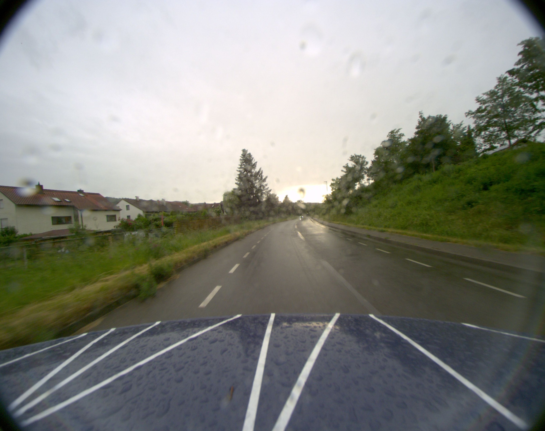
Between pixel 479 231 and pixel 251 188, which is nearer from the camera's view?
pixel 479 231

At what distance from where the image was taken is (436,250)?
7276 millimetres

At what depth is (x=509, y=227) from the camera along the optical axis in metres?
8.21

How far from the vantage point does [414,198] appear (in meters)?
16.0

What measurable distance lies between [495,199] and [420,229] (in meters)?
3.41

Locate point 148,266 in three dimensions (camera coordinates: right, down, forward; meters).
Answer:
(-3.87, 1.50, 5.91)

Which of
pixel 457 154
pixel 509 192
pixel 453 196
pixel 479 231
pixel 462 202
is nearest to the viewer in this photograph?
pixel 479 231

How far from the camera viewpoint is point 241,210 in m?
38.7

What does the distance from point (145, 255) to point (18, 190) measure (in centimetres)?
3928

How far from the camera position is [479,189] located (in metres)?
11.3

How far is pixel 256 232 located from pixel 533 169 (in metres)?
17.6

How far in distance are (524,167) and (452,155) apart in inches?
723

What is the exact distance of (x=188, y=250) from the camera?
323 inches

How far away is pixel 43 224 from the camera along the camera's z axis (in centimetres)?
2772

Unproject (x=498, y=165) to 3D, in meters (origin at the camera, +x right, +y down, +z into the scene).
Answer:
(14.99, -3.51, 12.78)

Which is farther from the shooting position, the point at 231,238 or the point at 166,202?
the point at 166,202

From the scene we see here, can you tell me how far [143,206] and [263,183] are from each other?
96.0ft

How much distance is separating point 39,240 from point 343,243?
32.8 meters

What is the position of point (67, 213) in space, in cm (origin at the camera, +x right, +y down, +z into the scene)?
(-3279, -74, 3044)

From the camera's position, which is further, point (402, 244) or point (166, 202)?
point (166, 202)

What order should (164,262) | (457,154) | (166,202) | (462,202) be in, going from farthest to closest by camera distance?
(166,202) > (457,154) > (462,202) > (164,262)

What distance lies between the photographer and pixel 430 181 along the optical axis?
59.4 feet

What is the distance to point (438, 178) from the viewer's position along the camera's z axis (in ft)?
55.7
